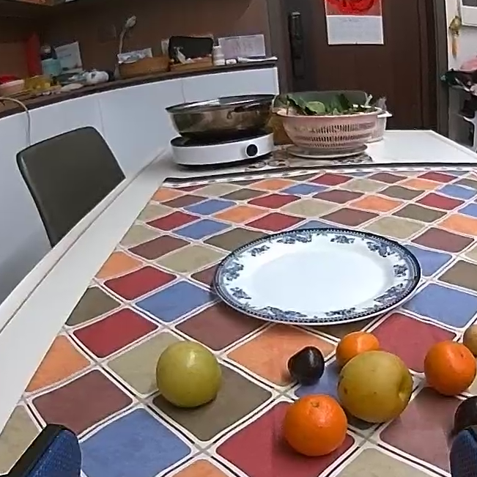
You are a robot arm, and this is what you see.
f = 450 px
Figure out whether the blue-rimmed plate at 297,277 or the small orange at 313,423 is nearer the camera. small orange
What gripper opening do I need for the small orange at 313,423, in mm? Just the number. 40
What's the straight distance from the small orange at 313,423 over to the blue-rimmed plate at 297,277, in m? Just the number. 0.244
